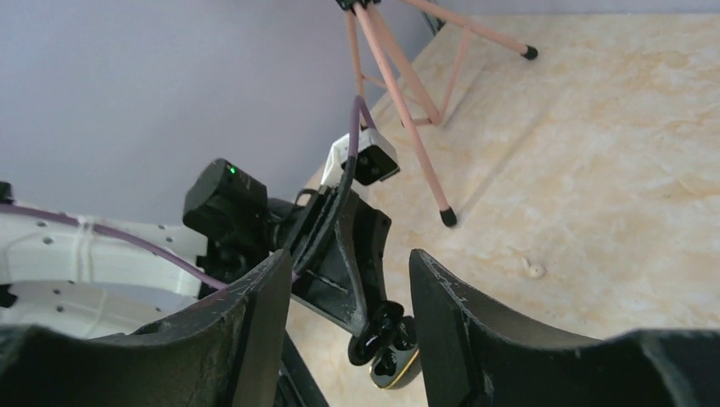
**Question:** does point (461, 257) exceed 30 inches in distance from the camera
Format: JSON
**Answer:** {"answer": false}

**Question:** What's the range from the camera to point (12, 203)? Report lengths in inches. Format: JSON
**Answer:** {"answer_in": 13.2}

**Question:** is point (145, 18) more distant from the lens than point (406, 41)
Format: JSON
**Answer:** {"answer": false}

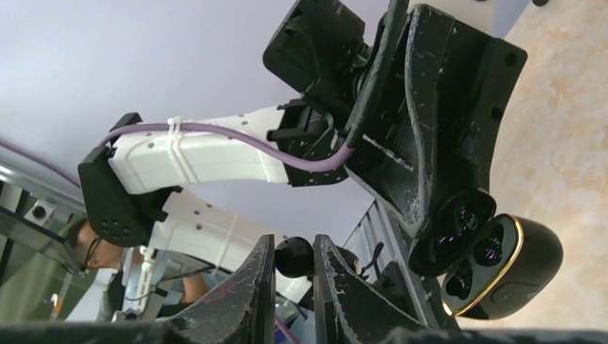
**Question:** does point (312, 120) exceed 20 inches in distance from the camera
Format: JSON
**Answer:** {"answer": false}

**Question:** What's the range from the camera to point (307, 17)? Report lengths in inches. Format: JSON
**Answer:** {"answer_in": 11.5}

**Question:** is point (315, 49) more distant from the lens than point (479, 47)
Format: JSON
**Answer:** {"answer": true}

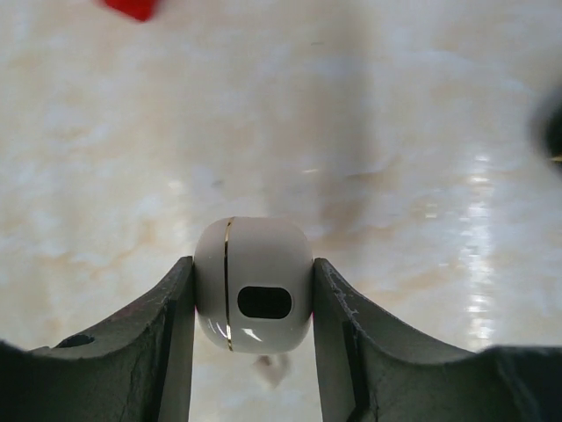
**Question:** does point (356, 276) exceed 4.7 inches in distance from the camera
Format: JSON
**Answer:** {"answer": true}

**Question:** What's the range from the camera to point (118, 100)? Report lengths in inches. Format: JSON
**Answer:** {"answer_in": 8.6}

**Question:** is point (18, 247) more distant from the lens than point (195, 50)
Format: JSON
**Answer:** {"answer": true}

